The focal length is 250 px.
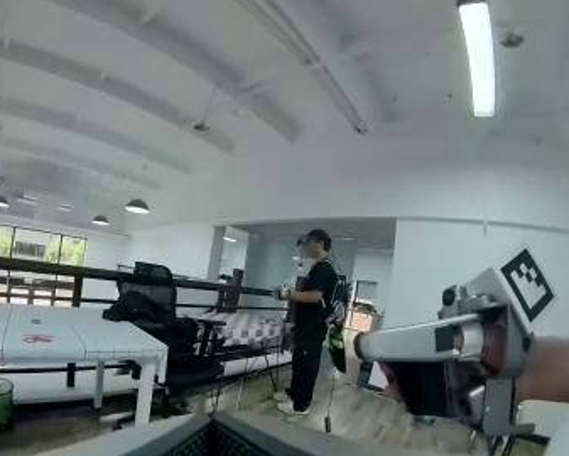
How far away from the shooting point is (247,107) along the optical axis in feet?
11.576

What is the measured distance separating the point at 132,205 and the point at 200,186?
1479 mm

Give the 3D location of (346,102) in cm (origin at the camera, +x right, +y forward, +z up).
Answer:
(77.5, 311.4, 148.3)

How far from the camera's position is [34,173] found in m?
4.142

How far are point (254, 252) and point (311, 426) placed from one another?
422.3 centimetres

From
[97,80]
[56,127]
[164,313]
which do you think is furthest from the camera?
[56,127]

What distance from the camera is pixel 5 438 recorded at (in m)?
0.504

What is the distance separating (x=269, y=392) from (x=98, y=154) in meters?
5.779

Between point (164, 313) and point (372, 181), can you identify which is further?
point (372, 181)

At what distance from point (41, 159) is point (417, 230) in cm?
712.5

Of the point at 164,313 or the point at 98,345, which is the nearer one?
the point at 98,345

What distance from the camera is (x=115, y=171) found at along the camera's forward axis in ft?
17.283

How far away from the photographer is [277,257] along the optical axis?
19.267 ft

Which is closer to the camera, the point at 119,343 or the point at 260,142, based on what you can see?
the point at 119,343

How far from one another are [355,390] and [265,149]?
4039mm

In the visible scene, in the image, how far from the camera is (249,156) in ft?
16.033

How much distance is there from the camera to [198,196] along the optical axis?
525.7 centimetres

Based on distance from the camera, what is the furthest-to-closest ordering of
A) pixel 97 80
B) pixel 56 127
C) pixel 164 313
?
pixel 56 127, pixel 97 80, pixel 164 313

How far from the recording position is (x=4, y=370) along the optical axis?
0.847m

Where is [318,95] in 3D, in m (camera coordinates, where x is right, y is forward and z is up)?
(0.498, 3.447, 1.740)

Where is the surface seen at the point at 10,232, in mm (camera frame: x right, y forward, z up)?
(-5729, 3534, 314)

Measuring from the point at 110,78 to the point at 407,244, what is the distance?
4534mm

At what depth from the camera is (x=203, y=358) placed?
1530 millimetres
